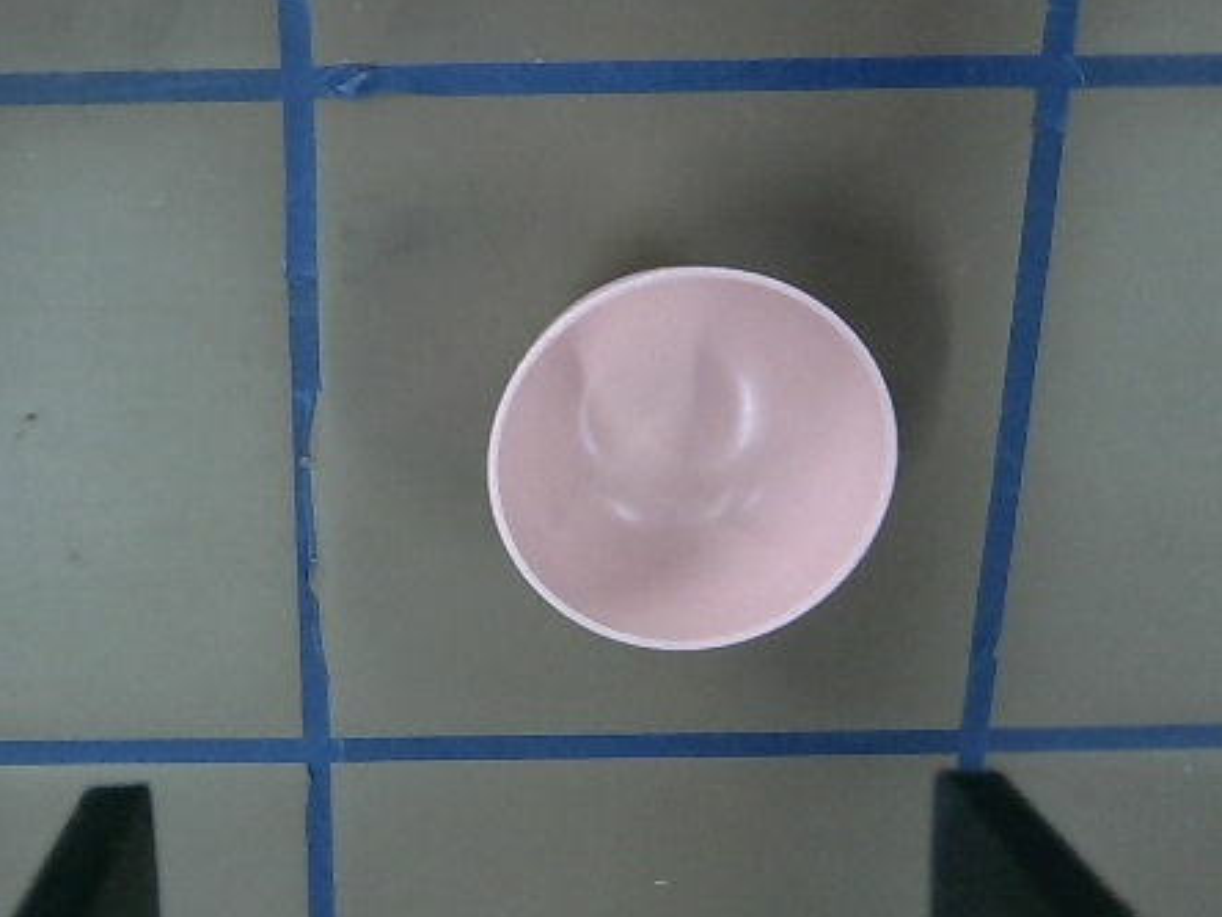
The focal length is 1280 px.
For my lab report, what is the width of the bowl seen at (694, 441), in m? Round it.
Looks like 0.12 metres.
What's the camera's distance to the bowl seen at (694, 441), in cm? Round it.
Its depth is about 42 centimetres.
